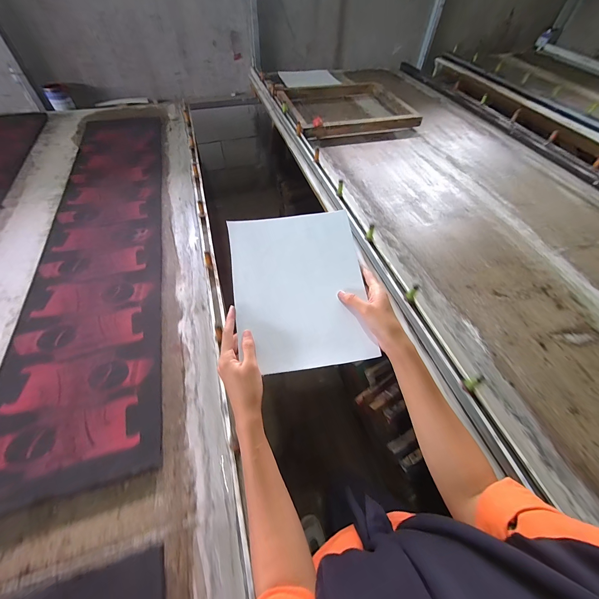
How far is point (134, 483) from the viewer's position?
435 mm

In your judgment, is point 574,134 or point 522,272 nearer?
point 522,272

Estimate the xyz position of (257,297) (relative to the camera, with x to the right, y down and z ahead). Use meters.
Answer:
(-0.064, -0.003, 0.419)

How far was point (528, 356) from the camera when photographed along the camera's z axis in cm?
53.5

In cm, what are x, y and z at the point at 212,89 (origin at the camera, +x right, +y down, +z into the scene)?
(-54.8, -132.6, 173.9)

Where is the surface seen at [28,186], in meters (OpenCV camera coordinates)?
(-0.863, -0.358, 0.876)

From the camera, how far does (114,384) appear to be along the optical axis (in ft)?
1.680

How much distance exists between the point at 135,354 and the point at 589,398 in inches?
33.65

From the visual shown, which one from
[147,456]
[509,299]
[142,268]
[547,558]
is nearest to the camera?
[547,558]

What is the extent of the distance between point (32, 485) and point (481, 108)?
181.6 centimetres

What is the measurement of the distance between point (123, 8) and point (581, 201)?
215.9 centimetres

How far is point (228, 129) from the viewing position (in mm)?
1863

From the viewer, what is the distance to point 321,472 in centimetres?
123.7

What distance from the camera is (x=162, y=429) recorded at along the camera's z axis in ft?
1.591

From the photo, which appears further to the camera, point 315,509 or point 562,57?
point 562,57

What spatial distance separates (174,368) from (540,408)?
67.4 cm

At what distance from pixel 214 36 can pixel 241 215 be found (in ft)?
3.502

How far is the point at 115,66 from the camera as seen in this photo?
1520 mm

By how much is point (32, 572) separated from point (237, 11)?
227.3 centimetres

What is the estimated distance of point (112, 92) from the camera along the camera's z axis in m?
1.609

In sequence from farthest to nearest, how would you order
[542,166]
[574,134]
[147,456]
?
[574,134], [542,166], [147,456]

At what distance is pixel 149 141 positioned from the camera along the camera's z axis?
1.096 m

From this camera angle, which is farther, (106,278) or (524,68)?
(524,68)
